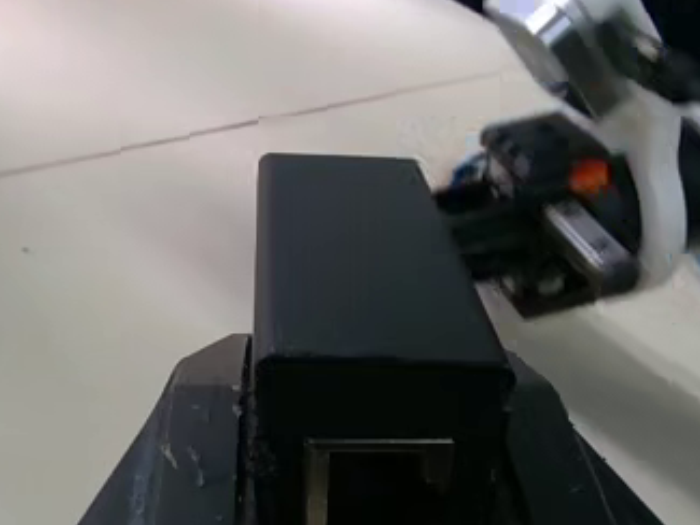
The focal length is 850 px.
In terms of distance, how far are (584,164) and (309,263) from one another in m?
0.22

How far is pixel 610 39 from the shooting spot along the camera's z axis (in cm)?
25.2

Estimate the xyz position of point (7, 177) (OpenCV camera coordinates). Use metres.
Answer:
(-0.107, -0.027, 0.256)

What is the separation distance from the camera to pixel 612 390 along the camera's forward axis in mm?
291

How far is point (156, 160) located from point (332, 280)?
24.0 cm

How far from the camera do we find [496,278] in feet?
0.98

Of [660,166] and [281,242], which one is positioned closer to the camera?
[281,242]

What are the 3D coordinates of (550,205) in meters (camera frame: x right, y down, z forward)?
(0.064, -0.018, 0.284)

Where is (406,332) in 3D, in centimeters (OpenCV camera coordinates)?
(0.4, 0.6, 7.0)

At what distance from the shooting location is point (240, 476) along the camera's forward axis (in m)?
0.07

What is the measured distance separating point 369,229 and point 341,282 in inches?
0.47

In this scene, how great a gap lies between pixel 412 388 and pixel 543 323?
9.75 inches

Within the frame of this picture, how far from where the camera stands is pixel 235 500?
6.4 centimetres

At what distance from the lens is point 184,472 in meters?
0.07

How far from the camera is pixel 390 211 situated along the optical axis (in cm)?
9.1

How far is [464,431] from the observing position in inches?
2.69

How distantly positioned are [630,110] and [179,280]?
146 millimetres

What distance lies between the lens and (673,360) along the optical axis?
0.33 meters

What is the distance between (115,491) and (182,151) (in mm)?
263
